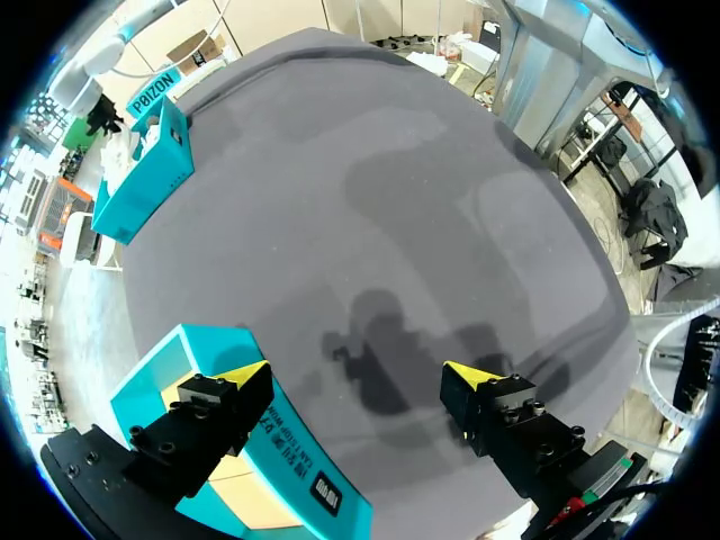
Relative to the camera, the surface at (543,395) sits at a depth of 10.1 in.
The camera sees the surface at (305,235) at a depth of 14.0 in.
The surface at (414,407) appears at a camera distance of 11.2 in.
The surface at (359,316) lies at a distance from the surface at (414,407) of about 5.9 in.
Looking through the camera, the surface at (190,194) is about 16.4 in away.
The actual distance between the surface at (190,194) and the surface at (326,345) is close to 17.6 in.
